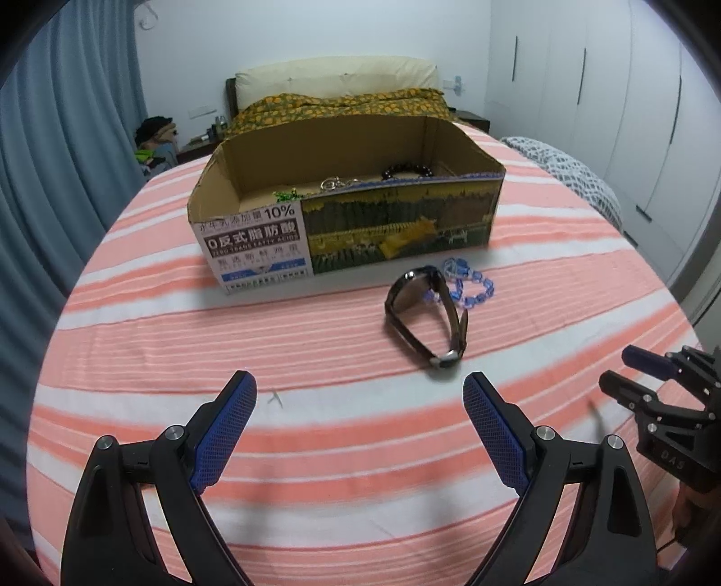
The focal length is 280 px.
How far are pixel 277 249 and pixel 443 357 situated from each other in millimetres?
138

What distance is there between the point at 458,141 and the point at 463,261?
0.153m

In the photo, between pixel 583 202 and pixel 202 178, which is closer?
pixel 202 178

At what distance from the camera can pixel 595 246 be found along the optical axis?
251mm

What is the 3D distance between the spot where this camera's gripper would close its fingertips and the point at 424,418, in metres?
0.054

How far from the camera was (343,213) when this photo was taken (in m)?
0.188

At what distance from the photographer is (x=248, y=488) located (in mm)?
121

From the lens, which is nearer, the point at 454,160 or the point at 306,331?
the point at 306,331

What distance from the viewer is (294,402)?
15.8cm

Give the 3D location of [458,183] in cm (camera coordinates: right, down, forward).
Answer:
(7.4, -8.7, 18.6)

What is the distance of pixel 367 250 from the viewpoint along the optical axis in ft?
0.723

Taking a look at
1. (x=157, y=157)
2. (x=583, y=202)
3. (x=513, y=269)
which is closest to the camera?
(x=513, y=269)

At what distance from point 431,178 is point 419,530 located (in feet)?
0.718

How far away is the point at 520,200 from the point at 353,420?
1.116ft

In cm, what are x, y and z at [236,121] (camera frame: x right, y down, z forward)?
(-84.5, -124.3, 150.1)

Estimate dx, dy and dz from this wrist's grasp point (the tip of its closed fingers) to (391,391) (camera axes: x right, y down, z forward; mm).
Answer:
(20, 20, 31)

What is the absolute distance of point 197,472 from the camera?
0.183 ft

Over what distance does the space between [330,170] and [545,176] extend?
0.375 m

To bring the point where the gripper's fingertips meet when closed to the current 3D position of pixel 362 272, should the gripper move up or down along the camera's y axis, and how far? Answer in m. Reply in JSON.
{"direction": "up", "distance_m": 0.058}

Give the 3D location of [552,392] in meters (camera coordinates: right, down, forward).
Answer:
(0.132, 0.063, 0.150)

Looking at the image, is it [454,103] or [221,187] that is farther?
[454,103]

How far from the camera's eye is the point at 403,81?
1.616m

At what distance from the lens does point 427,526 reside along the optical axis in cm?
10.7

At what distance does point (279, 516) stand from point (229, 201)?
0.973ft

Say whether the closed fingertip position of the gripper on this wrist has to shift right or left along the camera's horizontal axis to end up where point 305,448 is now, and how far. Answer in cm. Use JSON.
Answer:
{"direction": "left", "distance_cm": 3.0}

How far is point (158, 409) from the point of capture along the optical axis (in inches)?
5.84

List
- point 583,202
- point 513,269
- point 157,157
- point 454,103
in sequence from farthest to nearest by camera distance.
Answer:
point 454,103
point 157,157
point 583,202
point 513,269
